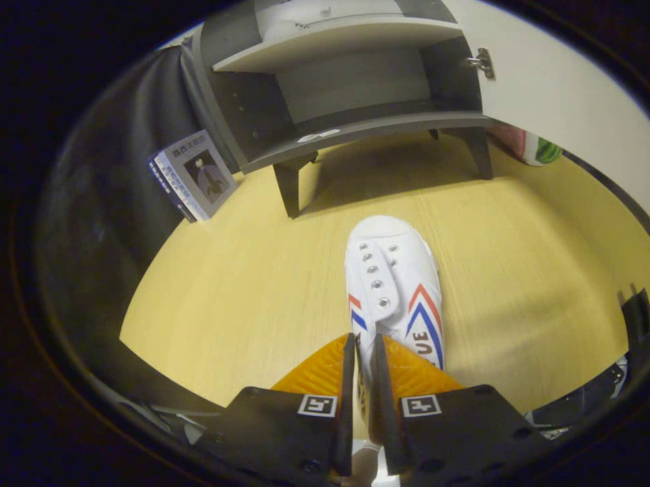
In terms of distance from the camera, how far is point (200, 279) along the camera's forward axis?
1.230ft

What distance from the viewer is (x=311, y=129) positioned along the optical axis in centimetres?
34.7

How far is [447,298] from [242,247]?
338mm

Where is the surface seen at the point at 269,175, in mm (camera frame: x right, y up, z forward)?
(-165, 220, 597)

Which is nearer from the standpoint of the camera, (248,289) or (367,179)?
(248,289)

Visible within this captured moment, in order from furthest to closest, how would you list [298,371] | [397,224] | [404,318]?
[397,224] → [404,318] → [298,371]

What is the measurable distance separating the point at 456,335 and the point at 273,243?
11.57 inches

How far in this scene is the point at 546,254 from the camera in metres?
0.155

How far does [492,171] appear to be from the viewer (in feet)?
0.924

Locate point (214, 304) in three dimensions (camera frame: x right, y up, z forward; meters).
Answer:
(-0.178, -0.105, 0.307)

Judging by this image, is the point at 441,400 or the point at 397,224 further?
the point at 397,224

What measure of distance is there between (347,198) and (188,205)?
448mm

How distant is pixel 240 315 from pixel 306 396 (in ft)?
0.770

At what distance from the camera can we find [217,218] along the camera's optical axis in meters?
0.527

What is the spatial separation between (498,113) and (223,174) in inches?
26.36

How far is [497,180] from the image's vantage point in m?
0.262

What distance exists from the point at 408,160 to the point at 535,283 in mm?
341

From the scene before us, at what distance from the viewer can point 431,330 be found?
131 mm

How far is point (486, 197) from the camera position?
9.75 inches

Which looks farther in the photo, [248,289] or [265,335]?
[248,289]

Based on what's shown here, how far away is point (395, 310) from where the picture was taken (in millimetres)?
141

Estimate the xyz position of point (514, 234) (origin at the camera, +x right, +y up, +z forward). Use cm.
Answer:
(21.8, 1.6, 19.1)

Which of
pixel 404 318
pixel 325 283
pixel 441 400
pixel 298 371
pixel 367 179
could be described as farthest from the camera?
pixel 367 179
